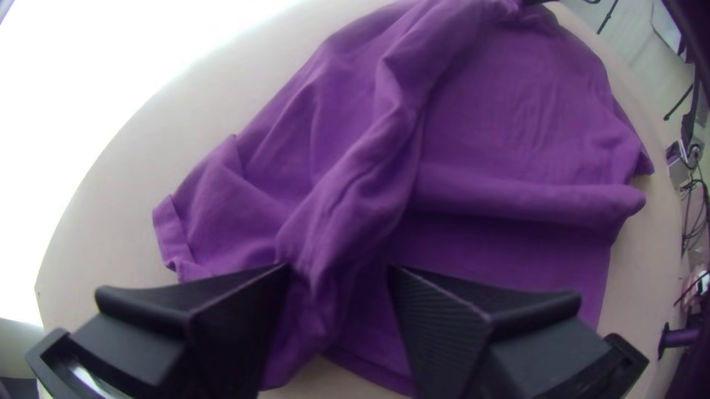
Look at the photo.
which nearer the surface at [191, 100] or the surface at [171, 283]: The surface at [171, 283]
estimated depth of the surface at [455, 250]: 134 mm
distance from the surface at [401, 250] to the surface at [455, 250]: 32 mm
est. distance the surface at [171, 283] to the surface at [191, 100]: 163 mm
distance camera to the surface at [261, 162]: 147 mm
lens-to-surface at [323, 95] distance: 147 mm
